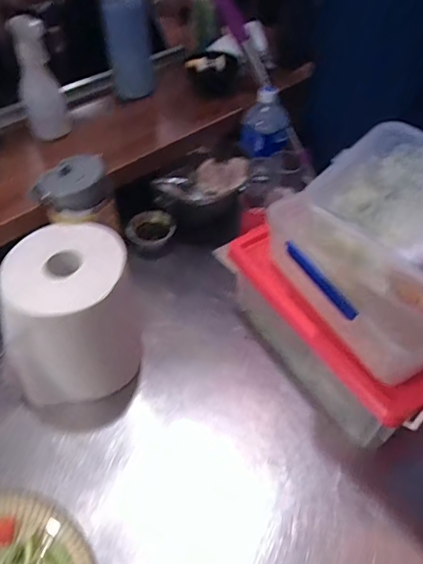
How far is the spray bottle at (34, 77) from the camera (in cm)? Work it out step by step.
Edge pixels: (18, 15), (54, 140)
True size ≈ 21.3 cm
Apparent size = √((54 - 18)² + (140 - 15)²) = 130 px
Focal length ≈ 440 px
Depth = focal length · true size / apparent size = 440 · 21.3 / 130 = 72.1 cm
